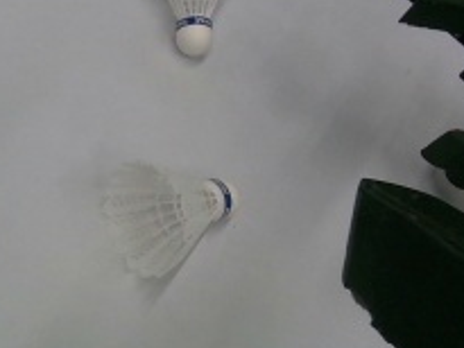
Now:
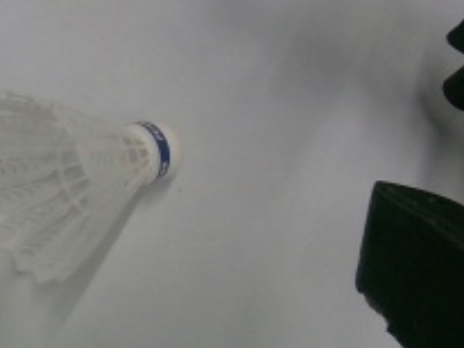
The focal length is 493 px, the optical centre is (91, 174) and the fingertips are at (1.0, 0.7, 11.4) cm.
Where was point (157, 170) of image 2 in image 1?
[222, 213]
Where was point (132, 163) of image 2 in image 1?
[206, 207]
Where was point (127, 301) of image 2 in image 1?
[195, 297]
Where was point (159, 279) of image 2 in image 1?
[216, 285]
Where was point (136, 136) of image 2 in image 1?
[210, 190]
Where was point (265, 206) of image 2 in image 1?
[296, 243]
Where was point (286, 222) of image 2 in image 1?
[310, 255]
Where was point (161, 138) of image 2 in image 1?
[227, 193]
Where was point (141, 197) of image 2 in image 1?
[209, 229]
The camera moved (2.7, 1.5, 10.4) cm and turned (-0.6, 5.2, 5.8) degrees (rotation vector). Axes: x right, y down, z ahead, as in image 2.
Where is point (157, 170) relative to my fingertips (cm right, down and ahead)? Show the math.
In image 1: (222, 213)
Lens distortion: small
Without the rotation = (222, 213) rotated by (0.6, -5.2, -5.8) degrees = (178, 196)
Shift in y = 196 - 170 = 26 px
Pixels from centre = 196 - 174 = 22 px
Depth = (focal length * move down - pixels from centre * move ahead) / shift = (493 * 1.5 - 22 * 10.4) / 26 = (739.5 - 228.8) / 26 = 510.7 / 26 = 19.6 cm
Right of the camera = (x - centre x) * depth / focal length = (157 - 91) * 19.6 / 493 = 2.6 cm
Down from the camera = (y - centre y) * depth / focal length = (170 - 174) * 19.6 / 493 = -0.2 cm
Offset = (right, down, depth) - fingertips = (2.6, -0.2, 19.6) - (1.0, 0.7, 11.4) = (1.6, -0.9, 8.2) cm
Between the fingers? no
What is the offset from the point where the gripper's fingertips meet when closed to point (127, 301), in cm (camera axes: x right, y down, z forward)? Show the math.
In image 1: (195, 297)
Lens distortion: small
Without the rotation = (195, 297) rotated by (0.6, -5.2, -5.8) degrees = (160, 281)
Shift in x = 160 - 127 = 33 px
Pixels from centre = 160 - 91 = 69 px
Depth = (focal length * move right - pixels from centre * move ahead) / shift = (493 * 2.7 - 69 * 10.4) / 33 = (1331.1 - 717.6) / 33 = 613.5 / 33 = 18.6 cm
Right of the camera = (x - centre x) * depth / focal length = (127 - 91) * 18.6 / 493 = 1.4 cm
Down from the camera = (y - centre y) * depth / focal length = (301 - 174) * 18.6 / 493 = 4.8 cm
Offset = (right, down, depth) - fingertips = (1.4, 4.8, 18.6) - (1.0, 0.7, 11.4) = (0.4, 4.1, 7.2) cm
Between the fingers? no
